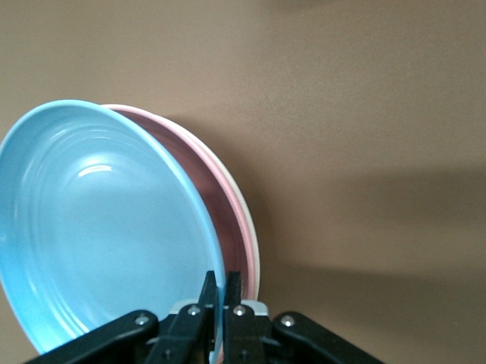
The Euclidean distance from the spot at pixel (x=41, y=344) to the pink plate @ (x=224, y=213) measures 158 millimetres.
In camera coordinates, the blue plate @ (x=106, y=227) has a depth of 190 millimetres.
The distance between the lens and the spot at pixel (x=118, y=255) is 191 millimetres.
